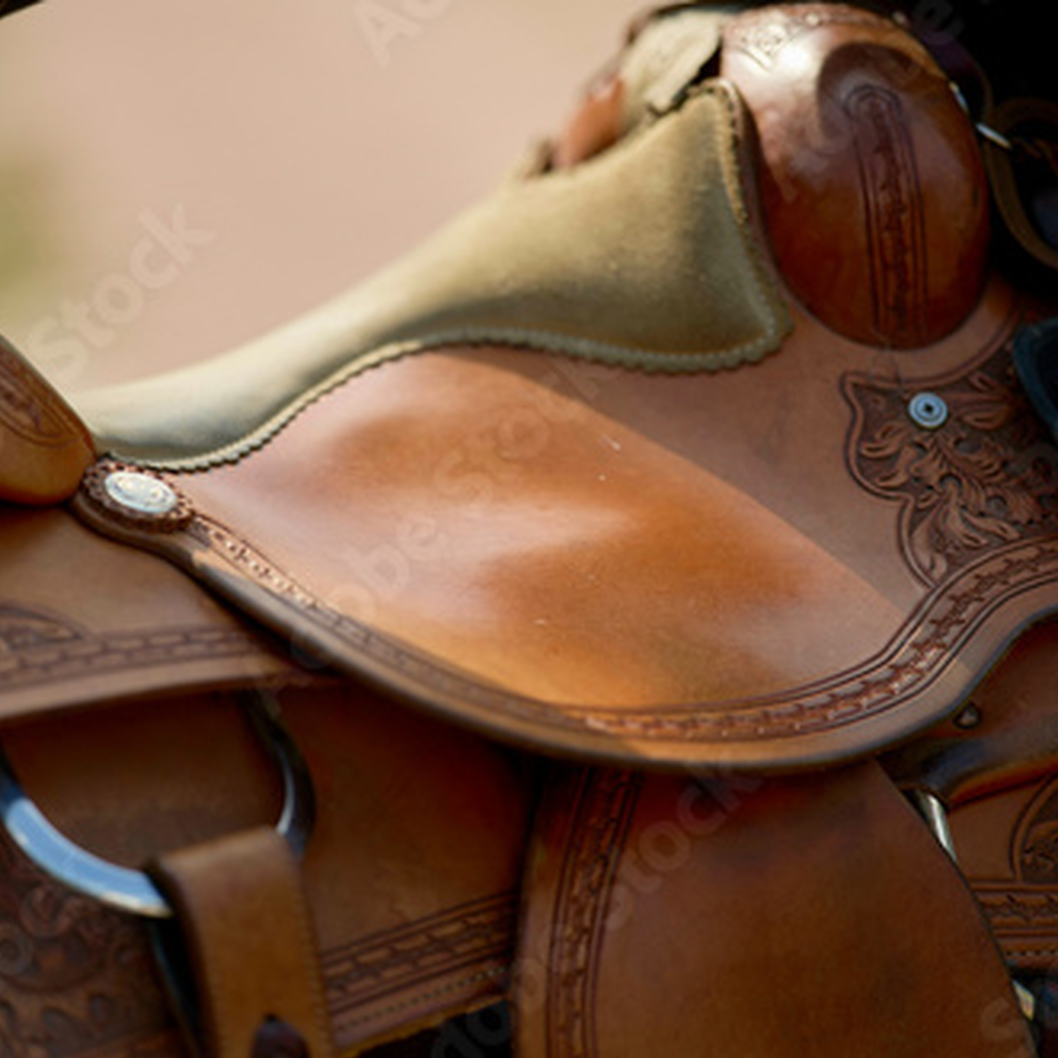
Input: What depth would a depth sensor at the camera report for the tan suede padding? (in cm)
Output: 91.9 cm.
